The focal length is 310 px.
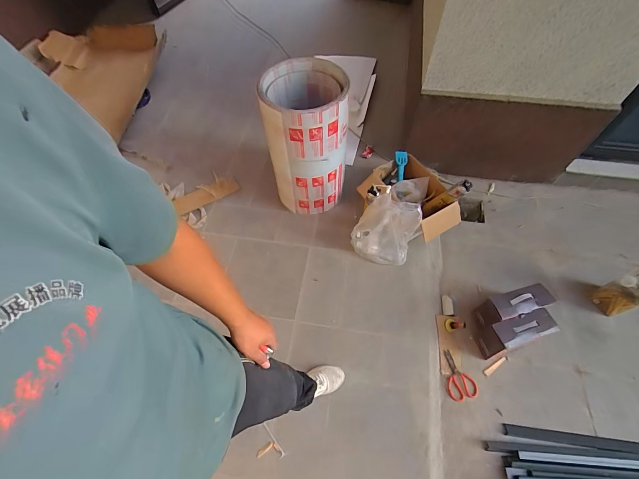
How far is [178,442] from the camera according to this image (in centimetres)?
32.3

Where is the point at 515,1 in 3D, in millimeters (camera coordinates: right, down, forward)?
(735, -892, 1158)

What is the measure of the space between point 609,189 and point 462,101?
1.029 m

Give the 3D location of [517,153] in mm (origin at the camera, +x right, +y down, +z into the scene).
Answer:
(1073, -468, 1673)

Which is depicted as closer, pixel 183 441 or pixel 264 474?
pixel 183 441

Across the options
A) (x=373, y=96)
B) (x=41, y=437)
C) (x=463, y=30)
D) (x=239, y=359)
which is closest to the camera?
(x=41, y=437)

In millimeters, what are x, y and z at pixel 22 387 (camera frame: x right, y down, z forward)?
(-135, 68, 141)

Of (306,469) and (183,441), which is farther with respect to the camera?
(306,469)

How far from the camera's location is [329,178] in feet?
4.926

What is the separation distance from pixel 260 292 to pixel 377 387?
681 millimetres

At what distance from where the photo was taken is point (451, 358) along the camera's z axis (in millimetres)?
1328

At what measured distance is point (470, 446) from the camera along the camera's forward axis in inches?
46.29

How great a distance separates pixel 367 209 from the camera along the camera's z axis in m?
1.415

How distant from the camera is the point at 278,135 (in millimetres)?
1277

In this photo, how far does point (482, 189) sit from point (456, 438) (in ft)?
4.314

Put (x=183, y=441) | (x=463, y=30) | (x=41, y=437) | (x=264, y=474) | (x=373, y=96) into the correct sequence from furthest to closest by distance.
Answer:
(x=373, y=96) > (x=463, y=30) > (x=264, y=474) > (x=183, y=441) > (x=41, y=437)

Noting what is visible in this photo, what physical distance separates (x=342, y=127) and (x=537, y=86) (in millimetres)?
899

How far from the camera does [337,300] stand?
1477 mm

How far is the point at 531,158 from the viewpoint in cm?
168.4

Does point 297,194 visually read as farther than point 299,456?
Yes

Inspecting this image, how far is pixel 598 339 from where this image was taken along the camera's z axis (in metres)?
1.321

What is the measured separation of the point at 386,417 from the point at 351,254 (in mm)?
733

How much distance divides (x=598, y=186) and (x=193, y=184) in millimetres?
2306
